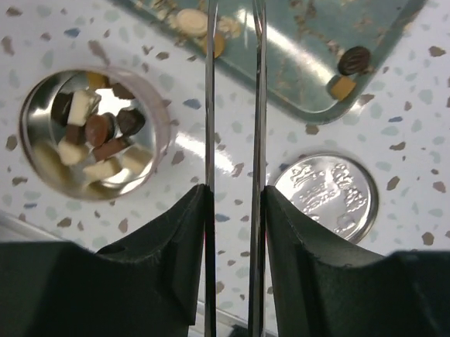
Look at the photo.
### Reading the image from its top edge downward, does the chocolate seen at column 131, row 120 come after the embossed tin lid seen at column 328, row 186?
no

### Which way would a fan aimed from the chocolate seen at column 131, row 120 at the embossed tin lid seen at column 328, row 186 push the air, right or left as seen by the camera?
right

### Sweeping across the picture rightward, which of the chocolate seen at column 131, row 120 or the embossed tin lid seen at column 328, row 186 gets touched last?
the embossed tin lid

